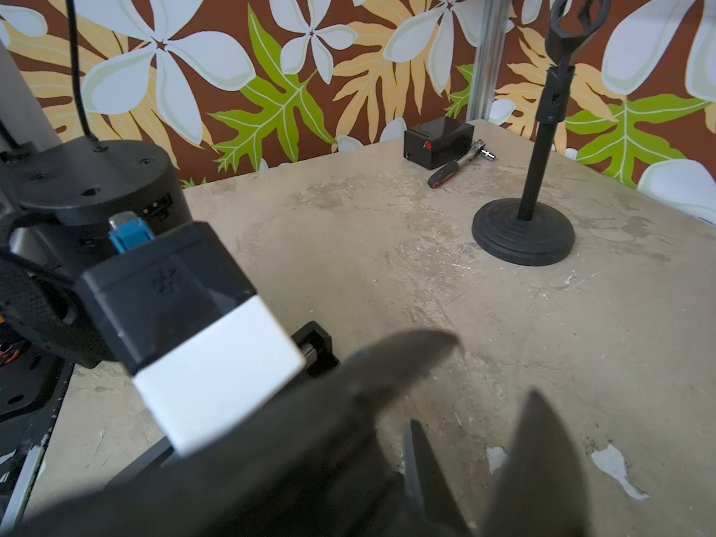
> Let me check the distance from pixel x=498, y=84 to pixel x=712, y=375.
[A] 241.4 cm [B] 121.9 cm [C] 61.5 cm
[C] 61.5 cm
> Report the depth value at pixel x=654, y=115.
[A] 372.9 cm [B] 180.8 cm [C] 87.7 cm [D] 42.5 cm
[D] 42.5 cm
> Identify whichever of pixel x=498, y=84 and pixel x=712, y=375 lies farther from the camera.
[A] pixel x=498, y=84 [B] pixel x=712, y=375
[A] pixel x=498, y=84
